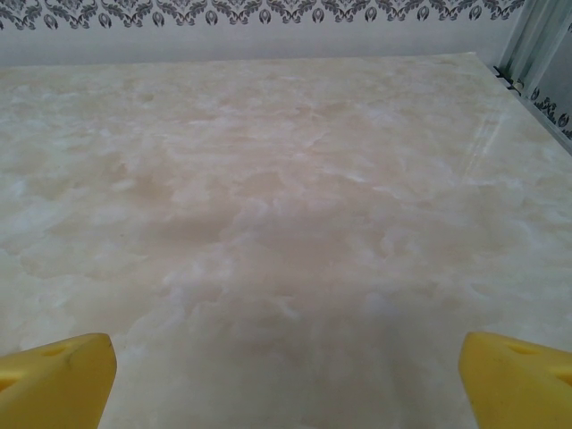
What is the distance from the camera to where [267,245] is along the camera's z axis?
22.5cm

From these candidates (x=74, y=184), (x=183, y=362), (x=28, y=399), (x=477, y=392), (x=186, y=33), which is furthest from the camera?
(x=186, y=33)

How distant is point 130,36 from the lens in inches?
15.76

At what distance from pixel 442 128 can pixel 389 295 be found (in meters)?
0.19

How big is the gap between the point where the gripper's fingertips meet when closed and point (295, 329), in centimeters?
9.6

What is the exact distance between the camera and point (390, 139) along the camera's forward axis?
0.30m

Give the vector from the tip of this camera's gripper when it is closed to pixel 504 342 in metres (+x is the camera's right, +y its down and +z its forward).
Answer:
(0.051, -0.006, -0.011)

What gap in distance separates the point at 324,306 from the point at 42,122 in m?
0.31

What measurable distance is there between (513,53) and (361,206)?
1.102ft

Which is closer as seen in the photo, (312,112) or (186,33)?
(312,112)

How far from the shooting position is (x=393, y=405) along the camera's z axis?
0.16 metres

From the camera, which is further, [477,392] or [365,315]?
[365,315]

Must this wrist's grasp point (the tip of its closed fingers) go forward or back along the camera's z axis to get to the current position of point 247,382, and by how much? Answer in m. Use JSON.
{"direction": "forward", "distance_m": 0.075}

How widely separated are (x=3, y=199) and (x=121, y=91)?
0.535ft

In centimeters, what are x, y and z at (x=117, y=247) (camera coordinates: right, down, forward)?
(-10.8, 1.8, 22.5)

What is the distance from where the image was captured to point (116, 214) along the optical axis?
24.4cm

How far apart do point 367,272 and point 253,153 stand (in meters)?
0.14

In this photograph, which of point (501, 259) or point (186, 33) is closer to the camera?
point (501, 259)

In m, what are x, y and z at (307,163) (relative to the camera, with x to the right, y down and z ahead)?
(0.017, -0.044, 0.281)

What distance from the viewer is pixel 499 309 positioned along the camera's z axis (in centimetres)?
19.3

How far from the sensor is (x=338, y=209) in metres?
0.25

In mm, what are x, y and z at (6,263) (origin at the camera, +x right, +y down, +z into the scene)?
(-174, 28, 217)

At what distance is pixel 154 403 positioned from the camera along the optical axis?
0.16 m

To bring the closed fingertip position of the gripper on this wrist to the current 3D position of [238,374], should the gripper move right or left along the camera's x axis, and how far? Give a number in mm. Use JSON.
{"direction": "left", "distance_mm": 24}

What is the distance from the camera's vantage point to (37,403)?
0.07 metres

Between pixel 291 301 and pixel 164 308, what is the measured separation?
0.234 feet

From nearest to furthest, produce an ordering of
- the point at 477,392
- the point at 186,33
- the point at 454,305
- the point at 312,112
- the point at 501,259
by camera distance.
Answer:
the point at 477,392, the point at 454,305, the point at 501,259, the point at 312,112, the point at 186,33
